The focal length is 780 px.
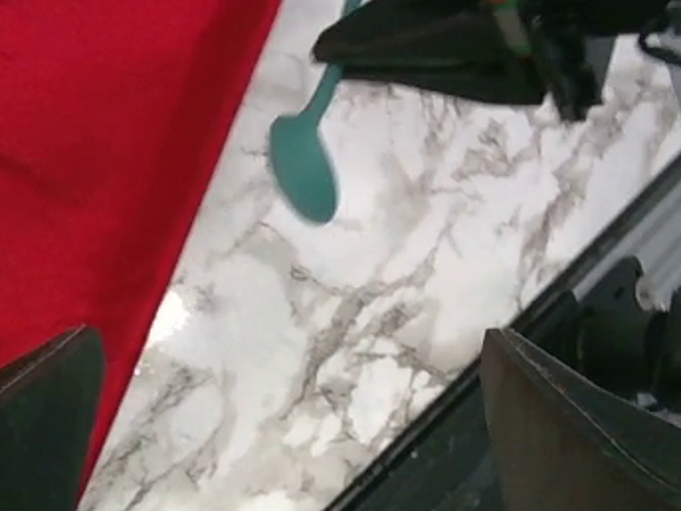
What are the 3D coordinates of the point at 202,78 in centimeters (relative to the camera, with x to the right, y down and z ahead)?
(-7.1, -9.1, 39.7)

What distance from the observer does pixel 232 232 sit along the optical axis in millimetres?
409

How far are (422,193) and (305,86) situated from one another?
0.110 m

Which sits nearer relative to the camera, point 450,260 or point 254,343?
point 254,343

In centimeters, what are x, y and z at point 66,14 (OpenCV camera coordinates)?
(-12.7, -11.1, 35.3)

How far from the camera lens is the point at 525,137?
0.581 metres

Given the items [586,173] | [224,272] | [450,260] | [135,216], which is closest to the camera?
[135,216]

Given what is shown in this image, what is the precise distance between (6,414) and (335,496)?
36.4cm

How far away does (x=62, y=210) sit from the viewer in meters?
0.347

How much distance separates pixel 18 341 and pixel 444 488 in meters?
0.292

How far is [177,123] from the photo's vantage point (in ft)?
1.268

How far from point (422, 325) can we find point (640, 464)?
417mm

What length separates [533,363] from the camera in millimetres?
121

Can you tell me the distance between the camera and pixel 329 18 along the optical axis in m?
0.461

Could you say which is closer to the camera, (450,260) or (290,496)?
(290,496)

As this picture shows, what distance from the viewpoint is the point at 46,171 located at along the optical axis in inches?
13.53

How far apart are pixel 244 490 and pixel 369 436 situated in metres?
0.091

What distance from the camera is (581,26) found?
259 mm

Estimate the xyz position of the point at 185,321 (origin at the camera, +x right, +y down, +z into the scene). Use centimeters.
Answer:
(-7.8, 3.3, 38.8)

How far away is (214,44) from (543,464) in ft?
1.110

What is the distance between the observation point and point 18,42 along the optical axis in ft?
1.108

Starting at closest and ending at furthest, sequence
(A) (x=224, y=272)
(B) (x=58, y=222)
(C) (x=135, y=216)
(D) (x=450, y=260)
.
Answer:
(B) (x=58, y=222), (C) (x=135, y=216), (A) (x=224, y=272), (D) (x=450, y=260)

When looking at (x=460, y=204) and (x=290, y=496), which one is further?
(x=460, y=204)
